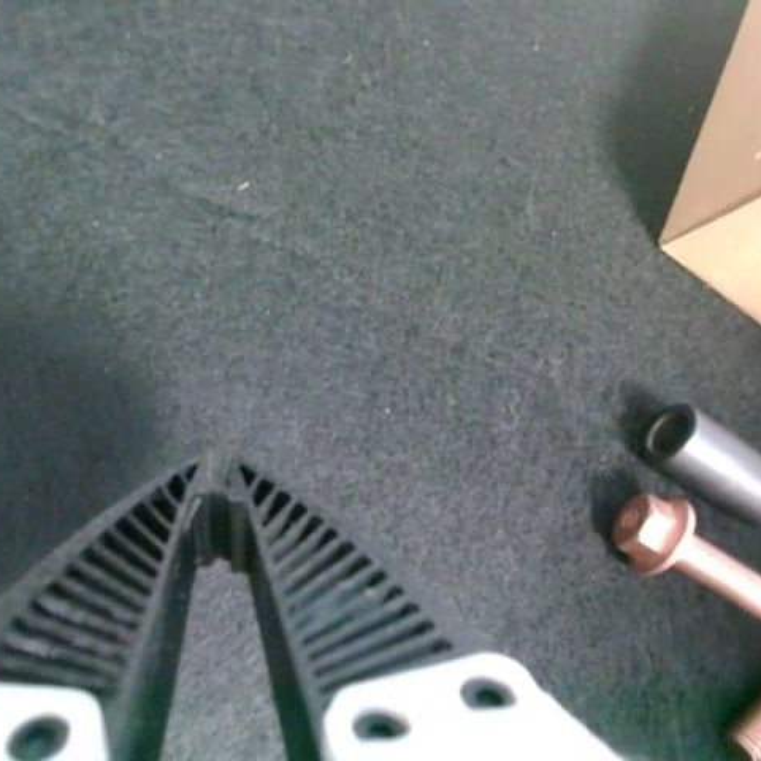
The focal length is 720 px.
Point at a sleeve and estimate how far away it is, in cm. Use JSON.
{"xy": [722, 462], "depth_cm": 16.9}
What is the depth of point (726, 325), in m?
0.200
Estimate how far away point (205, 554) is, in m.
0.119
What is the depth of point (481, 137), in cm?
19.2
